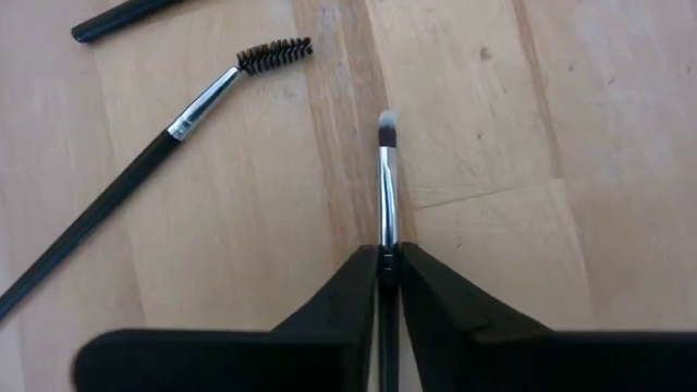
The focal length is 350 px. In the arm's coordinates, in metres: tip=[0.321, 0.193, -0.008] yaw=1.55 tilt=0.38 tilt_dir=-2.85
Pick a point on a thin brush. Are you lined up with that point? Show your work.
Thin brush: pixel (384, 185)
Where the gripper would land: (383, 257)
Offset right in the picture ≈ 0.001 m
Offset up in the picture ≈ 0.022 m
Picture right, in the arm's axes = (cos(yaw), sin(yaw)) = (cos(1.55), sin(1.55)) = (0.021, 1.000)
Picture up, in the arm's axes = (-sin(yaw), cos(yaw)) = (-1.000, 0.021)
Move = offset right × picture right + offset up × picture up = 0.001 × (0.021, 1.000) + 0.022 × (-1.000, 0.021) = (-0.022, 0.001) m
Goal = tip + move = (0.321, 0.193) + (-0.022, 0.001) = (0.299, 0.194) m
Distance to move = √((-0.022)² + 0.001²) = 0.022 m
Lined up (within 0.02 m)? 0.022 ≥ 0.02, so no
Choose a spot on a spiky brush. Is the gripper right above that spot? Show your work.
Spiky brush: pixel (163, 147)
Where the gripper would land: (383, 257)
Offset right in the picture ≈ -0.069 m
Offset up in the picture ≈ 0.034 m
Picture right, in the arm's axes = (cos(yaw), sin(yaw)) = (cos(1.55), sin(1.55)) = (0.021, 1.000)
Picture up, in the arm's axes = (-sin(yaw), cos(yaw)) = (-1.000, 0.021)
Move = offset right × picture right + offset up × picture up = -0.069 × (0.021, 1.000) + 0.034 × (-1.000, 0.021) = (-0.035, -0.068) m
Goal = tip + move = (0.321, 0.193) + (-0.035, -0.068) = (0.286, 0.125) m
Distance to move = √((-0.035)² + (-0.068)²) = 0.076 m
Lined up (within 0.02 m)? 0.076 ≥ 0.02, so no
